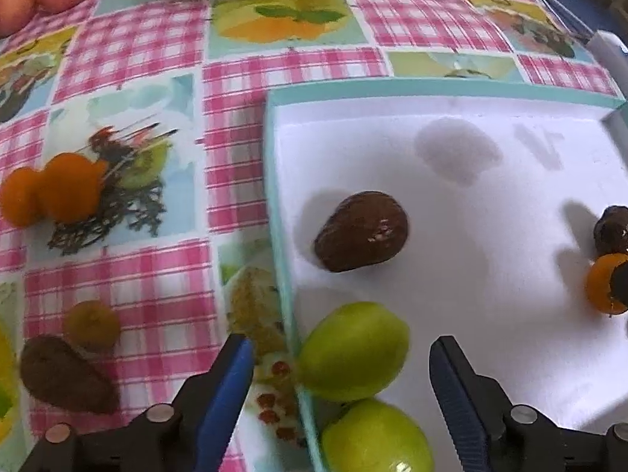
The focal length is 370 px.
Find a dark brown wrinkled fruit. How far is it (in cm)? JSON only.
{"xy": [366, 230], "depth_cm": 15.7}
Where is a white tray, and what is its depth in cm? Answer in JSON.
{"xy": [504, 176], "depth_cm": 21.0}
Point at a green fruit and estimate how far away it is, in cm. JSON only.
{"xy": [356, 350], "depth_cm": 13.0}
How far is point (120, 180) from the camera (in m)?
0.187
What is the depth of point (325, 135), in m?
0.205
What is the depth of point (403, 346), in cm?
13.8
